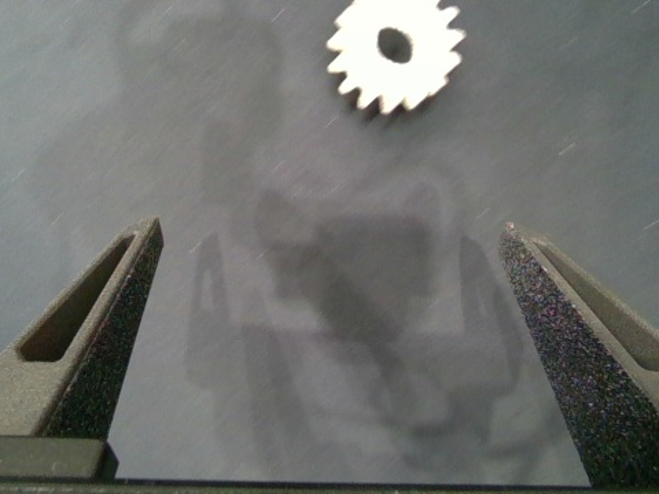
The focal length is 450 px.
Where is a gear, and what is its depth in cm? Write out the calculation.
Pixel: (396, 40)
Endpoints: (337, 56), (460, 56)
Size in the image = 460 - 337 = 123 px
Real size ≈ 4.2 cm
Depth = focal length * real size / size in the image = 450 * 4.2 / 123 = 15.4 cm
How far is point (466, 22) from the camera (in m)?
0.173
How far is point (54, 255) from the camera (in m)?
0.185
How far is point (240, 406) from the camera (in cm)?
18.3
